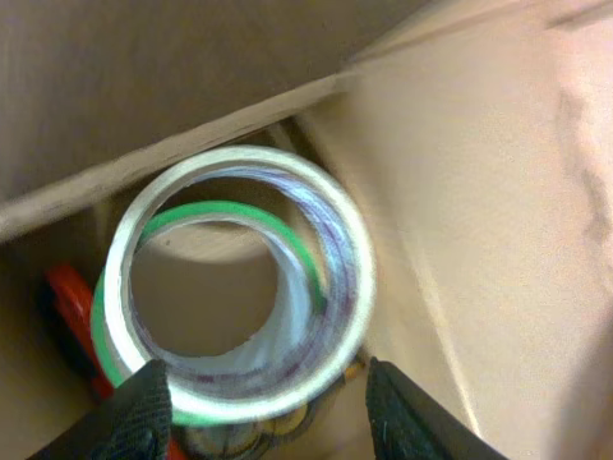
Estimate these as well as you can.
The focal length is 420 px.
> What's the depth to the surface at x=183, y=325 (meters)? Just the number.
0.206
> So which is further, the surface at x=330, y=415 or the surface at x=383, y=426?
surface at x=330, y=415
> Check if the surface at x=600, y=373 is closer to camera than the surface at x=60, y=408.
no
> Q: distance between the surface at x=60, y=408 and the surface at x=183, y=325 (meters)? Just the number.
0.065
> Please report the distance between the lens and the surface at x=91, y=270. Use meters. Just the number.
0.187
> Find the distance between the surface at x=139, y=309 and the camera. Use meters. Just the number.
0.198
